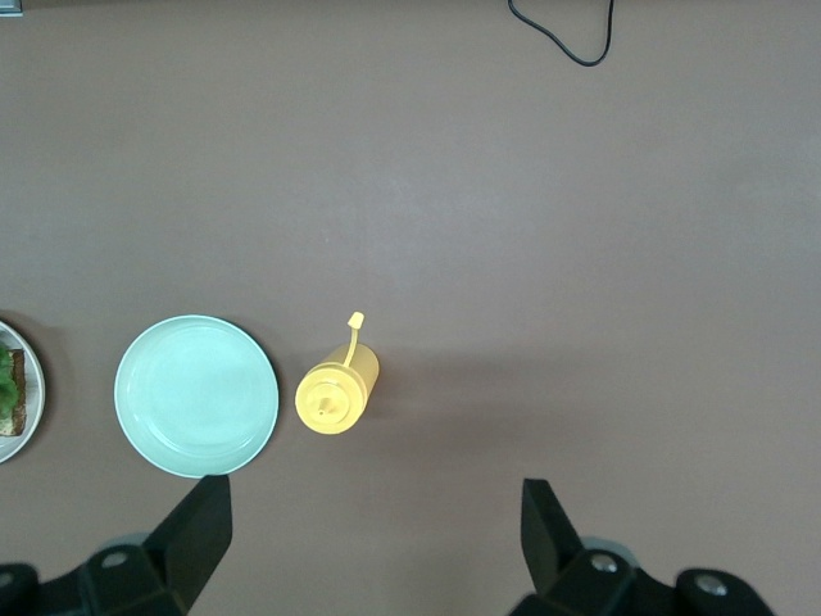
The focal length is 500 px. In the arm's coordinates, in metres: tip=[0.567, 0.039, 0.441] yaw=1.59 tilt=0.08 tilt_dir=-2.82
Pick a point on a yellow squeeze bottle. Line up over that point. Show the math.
Yellow squeeze bottle: at (335, 390)
Spot straight below the gripper: (410, 343)
Offset right in the picture: about -0.062 m
Offset up in the picture: about -0.022 m
Picture right, in the arm's axes = (cos(yaw), sin(yaw)) = (cos(1.59), sin(1.59)) = (-0.019, 1.000)
Picture up, in the arm's axes = (-sin(yaw), cos(yaw)) = (-1.000, -0.019)
Move = offset right * picture right + offset up * picture up = -0.062 * (-0.019, 1.000) + (-0.022) * (-1.000, -0.019) = (0.023, -0.062) m
Goal = tip + move = (0.567, 0.039) + (0.023, -0.062) = (0.590, -0.023) m
Distance to move = sqrt(0.023^2 + (-0.062)^2) = 0.066 m
Already lined up (within 0.02 m)? 0.066 >= 0.02, so no
